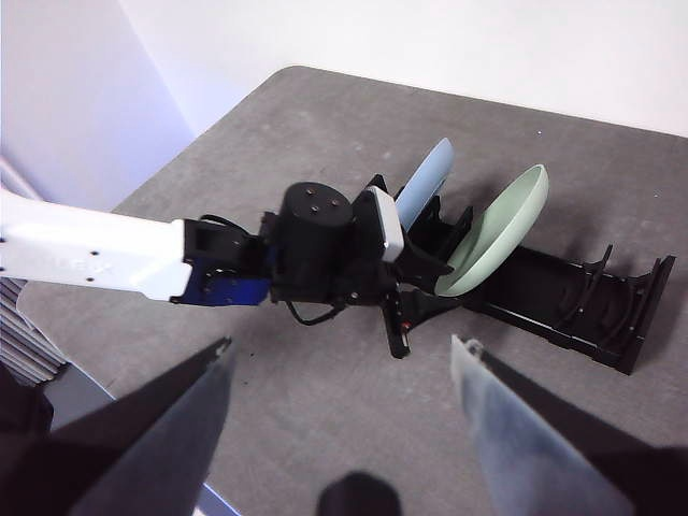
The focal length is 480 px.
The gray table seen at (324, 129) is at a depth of nine hundred sixty-seven millimetres.
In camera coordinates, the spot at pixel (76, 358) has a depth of seven hundred thirty-three millimetres.
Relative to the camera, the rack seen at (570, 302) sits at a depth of five hundred ninety-six millimetres.
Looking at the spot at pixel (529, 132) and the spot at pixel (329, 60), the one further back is the spot at pixel (329, 60).
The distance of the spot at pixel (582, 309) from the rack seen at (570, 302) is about fifty millimetres.
